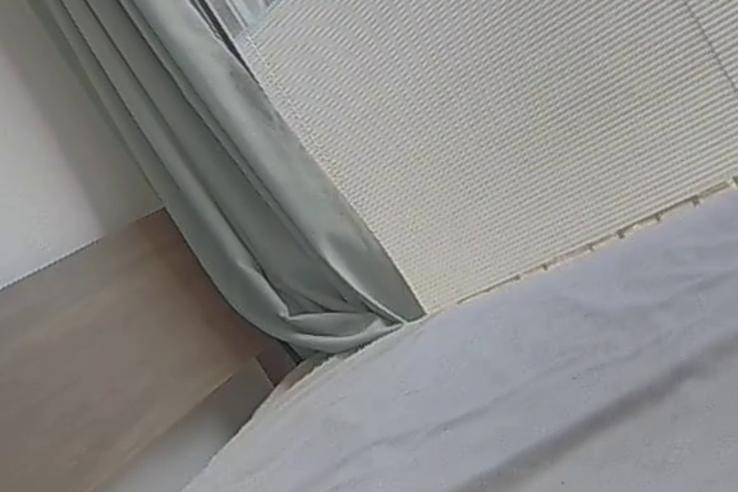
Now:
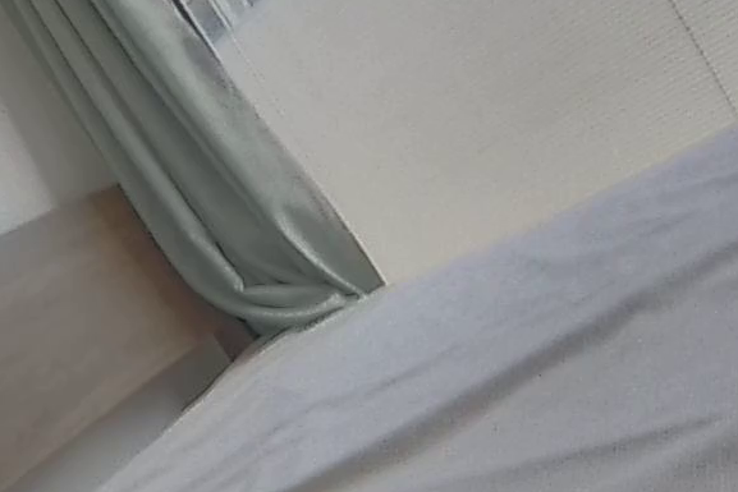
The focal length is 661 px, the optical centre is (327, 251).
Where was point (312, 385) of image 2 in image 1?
[367, 416]
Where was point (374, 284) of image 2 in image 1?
[416, 312]
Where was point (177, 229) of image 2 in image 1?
[223, 255]
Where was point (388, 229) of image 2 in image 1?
[420, 246]
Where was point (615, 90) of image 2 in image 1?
[651, 131]
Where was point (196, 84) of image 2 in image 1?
[240, 111]
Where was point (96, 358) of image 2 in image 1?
[147, 381]
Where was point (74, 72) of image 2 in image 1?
[121, 99]
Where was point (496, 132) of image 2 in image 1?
[536, 167]
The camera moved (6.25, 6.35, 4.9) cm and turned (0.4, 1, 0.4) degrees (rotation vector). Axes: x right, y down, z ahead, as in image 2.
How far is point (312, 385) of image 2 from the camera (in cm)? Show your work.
In image 1: (367, 416)
Lens distortion: small
Corrected for the turn = (367, 416) rotated by (-0.4, -1, -0.4) degrees = (357, 421)
Parallax in x = 357 − 312 = 45 px
Pixels from centre = 357 − 327 = 30 px
Depth = (focal length × move right − pixels from centre × move ahead) ÷ parallax = (661 × 6.25 − 30 × 4.9) ÷ 45 = (4131.25 − 147) ÷ 45 = 3984.25 ÷ 45 = 88.5 cm
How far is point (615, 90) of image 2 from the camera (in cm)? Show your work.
In image 1: (651, 131)
Lens distortion: too large to triangulate
Depth ≈ 102.6 cm
